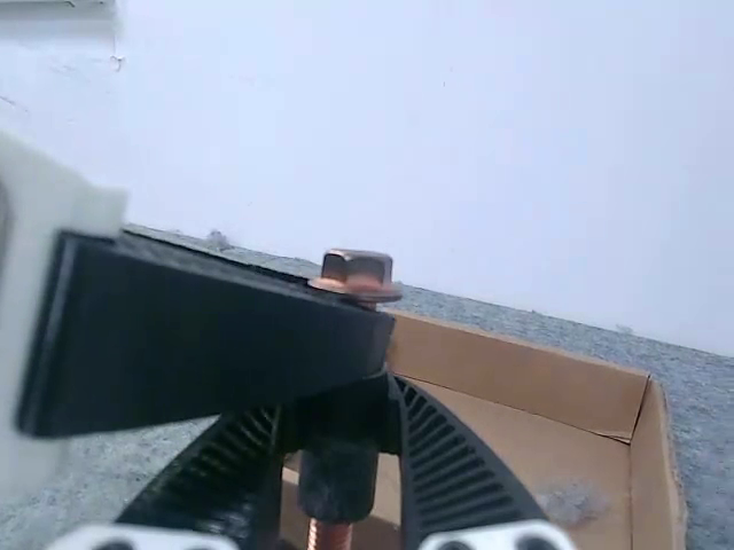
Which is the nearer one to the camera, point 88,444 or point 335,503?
point 335,503

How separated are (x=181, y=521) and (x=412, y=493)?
1.39 inches

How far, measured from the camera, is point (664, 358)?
0.37m

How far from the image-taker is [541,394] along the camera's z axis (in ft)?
0.95

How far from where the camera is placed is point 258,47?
0.46m

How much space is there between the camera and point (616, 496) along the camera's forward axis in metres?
0.24

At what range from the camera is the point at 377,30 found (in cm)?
41.5

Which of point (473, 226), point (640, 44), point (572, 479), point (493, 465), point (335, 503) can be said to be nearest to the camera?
point (493, 465)

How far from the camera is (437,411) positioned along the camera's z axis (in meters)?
0.10

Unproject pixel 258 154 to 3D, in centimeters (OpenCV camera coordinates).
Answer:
(-11.4, -11.6, 49.3)

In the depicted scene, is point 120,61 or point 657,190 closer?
point 657,190

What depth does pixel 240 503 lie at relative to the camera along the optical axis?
8.1 centimetres

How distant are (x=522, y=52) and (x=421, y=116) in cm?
8.8

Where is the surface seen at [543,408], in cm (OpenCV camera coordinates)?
(9.3, 7.5, 29.2)

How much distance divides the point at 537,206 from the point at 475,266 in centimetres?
7.1

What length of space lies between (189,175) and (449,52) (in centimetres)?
29.2

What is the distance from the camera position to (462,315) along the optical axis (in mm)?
416

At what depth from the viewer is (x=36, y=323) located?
0.06 metres

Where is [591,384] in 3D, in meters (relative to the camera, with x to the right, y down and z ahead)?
(0.112, 0.057, 0.273)

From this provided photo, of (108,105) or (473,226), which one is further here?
(108,105)

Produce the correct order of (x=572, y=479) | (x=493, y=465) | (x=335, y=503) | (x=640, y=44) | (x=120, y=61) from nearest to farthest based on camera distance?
(x=493, y=465) < (x=335, y=503) < (x=572, y=479) < (x=640, y=44) < (x=120, y=61)

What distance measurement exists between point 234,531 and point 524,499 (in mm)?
44

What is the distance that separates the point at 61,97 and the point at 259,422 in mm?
618
